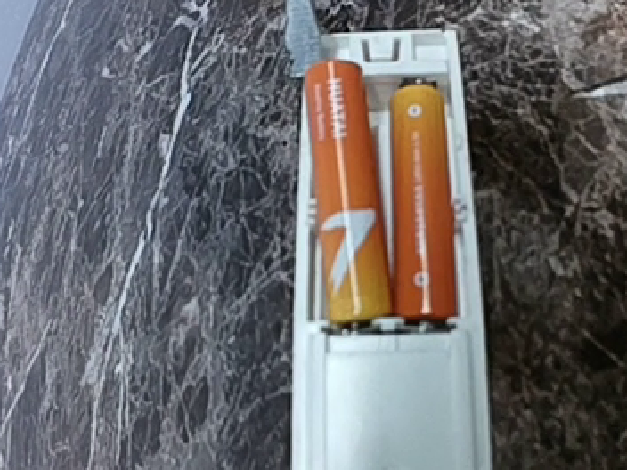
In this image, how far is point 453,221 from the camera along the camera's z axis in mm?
95

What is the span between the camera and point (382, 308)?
3.50 inches

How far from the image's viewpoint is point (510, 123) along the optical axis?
117mm

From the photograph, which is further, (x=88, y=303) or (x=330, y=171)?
(x=88, y=303)

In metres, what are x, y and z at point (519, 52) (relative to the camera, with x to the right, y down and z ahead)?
(0.043, -0.039, 0.120)

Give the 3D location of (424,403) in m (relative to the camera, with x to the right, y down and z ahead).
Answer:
(0.016, 0.024, 0.083)

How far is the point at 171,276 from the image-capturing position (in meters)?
0.193

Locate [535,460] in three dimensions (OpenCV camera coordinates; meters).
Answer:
(0.037, 0.038, 0.093)

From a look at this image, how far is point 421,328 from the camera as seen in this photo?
0.089 m

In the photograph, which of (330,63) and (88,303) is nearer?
(330,63)

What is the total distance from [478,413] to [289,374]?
6.7 cm

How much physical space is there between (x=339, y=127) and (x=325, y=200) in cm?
1.2

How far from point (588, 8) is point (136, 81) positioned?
21.0 centimetres

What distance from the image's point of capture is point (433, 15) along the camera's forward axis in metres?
0.142

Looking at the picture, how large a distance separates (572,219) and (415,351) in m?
0.040

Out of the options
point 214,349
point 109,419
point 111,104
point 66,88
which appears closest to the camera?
point 214,349

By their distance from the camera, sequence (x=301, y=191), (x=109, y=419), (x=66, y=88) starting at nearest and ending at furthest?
(x=301, y=191) → (x=109, y=419) → (x=66, y=88)

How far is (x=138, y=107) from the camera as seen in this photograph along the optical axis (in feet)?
0.836

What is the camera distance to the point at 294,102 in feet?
0.561

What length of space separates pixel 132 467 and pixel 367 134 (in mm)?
142

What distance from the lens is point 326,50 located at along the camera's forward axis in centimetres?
11.0

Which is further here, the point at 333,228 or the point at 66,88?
the point at 66,88

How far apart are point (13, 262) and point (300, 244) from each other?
0.984 ft
